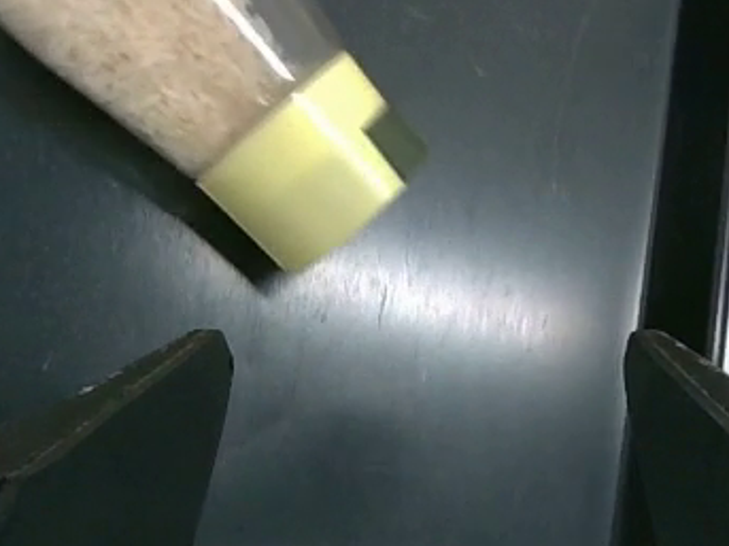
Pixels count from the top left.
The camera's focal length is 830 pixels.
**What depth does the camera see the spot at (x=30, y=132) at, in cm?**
21

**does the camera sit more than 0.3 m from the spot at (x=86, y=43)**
No

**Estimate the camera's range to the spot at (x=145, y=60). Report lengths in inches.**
7

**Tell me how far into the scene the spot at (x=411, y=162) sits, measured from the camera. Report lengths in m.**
0.20

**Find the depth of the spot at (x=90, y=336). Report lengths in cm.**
21

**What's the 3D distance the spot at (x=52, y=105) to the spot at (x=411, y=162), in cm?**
9

